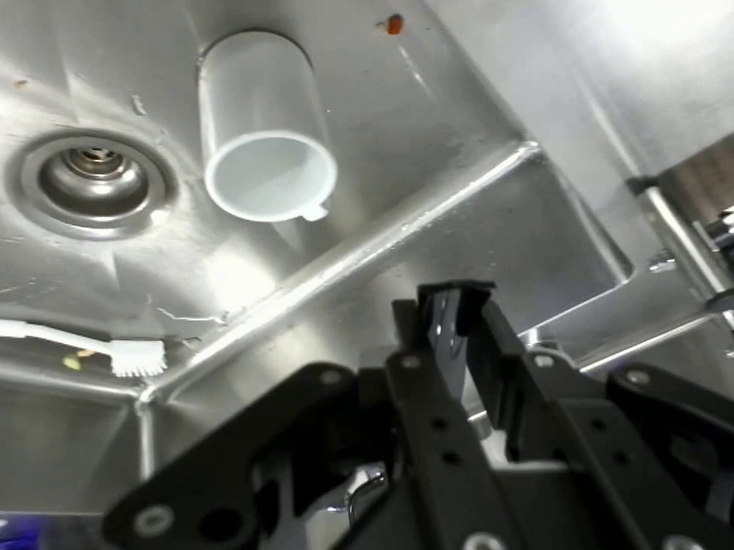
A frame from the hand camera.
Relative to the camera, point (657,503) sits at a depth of 7.8cm.
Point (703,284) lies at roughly 25.7cm from the camera.
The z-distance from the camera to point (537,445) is 11.5cm.
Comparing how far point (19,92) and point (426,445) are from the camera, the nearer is point (426,445).
